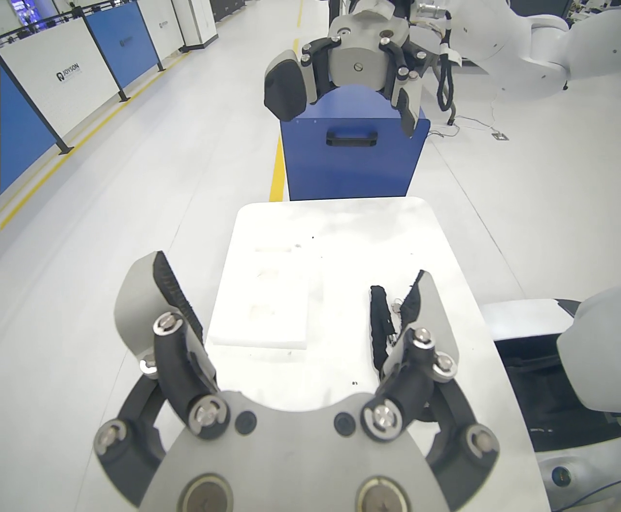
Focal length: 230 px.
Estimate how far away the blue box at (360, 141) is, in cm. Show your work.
Actual size ≈ 40.1 cm
Opposite edges: (283, 144), (425, 139)
Size in the image = sqrt((425 - 283)^2 + (144 - 139)^2) = 142 px
Depth = focal length * actual size / size in the image = 230 * 40.1 / 142 = 65.0 cm
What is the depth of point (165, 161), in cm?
214.4
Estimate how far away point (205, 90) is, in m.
3.195
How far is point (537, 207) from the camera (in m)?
1.489
